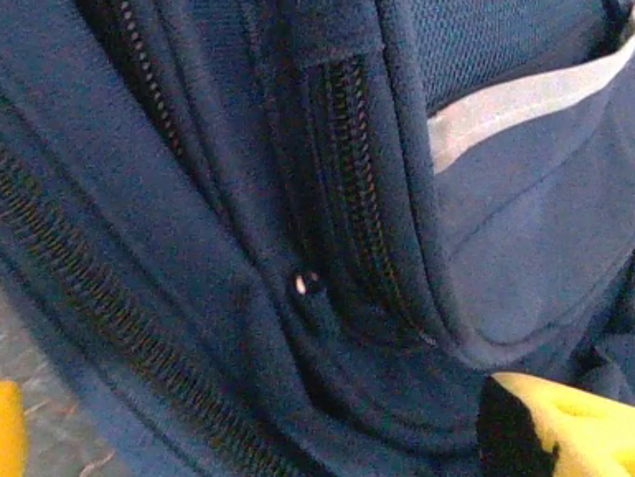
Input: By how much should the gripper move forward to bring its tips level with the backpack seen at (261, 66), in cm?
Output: 3.4
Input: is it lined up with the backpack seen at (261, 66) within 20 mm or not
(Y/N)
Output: N.
